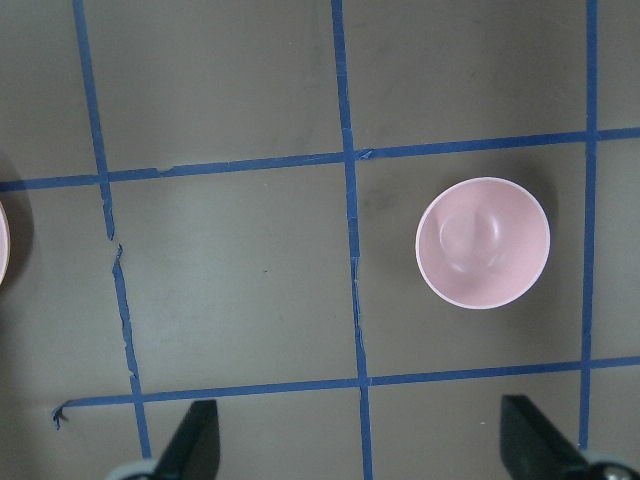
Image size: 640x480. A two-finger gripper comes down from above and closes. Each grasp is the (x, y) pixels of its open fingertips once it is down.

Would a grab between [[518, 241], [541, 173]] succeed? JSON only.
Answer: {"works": false, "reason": "slips"}

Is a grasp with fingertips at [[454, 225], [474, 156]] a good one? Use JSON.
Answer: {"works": true}

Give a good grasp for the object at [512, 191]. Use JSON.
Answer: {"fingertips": [[483, 222], [512, 173]]}

